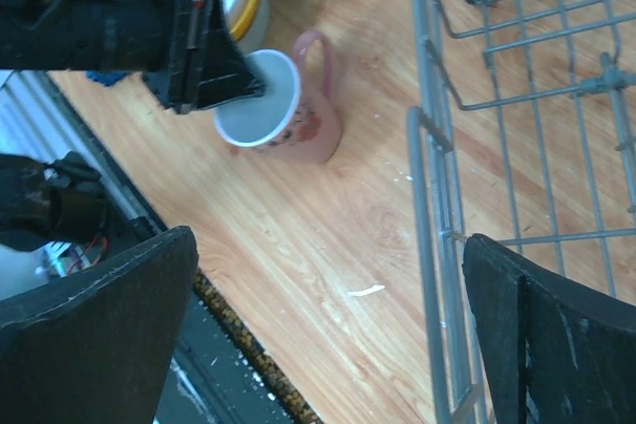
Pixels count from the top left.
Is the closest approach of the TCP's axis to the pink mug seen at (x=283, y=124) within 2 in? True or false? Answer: false
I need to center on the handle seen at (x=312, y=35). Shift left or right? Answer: My answer: left.
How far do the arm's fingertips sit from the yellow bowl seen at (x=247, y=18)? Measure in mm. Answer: Approximately 326 mm.
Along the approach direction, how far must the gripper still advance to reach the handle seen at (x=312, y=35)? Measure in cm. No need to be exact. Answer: 33 cm more.
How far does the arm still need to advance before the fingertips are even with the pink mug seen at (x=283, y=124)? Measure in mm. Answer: About 171 mm.
